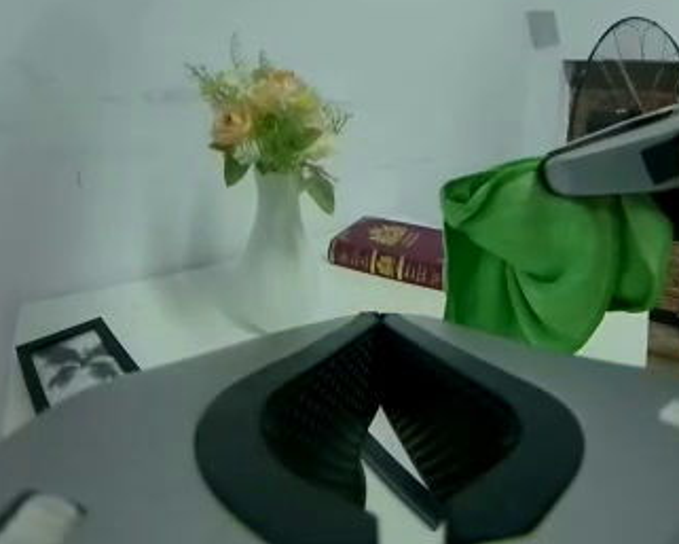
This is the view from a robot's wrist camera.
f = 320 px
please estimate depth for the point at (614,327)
Roughly 38.3 cm from the viewpoint.
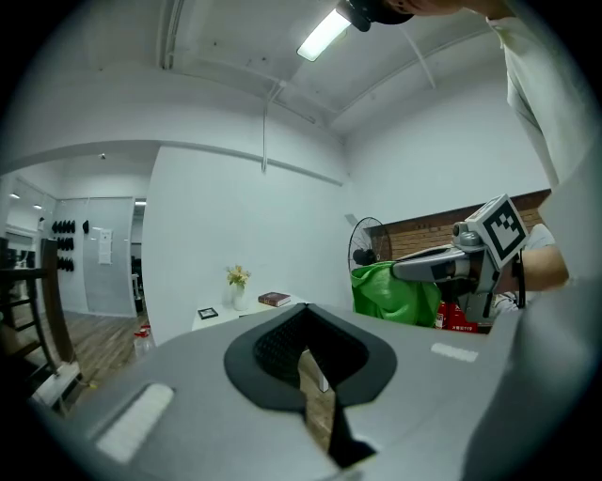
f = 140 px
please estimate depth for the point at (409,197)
Roughly 146.8 cm from the viewpoint.
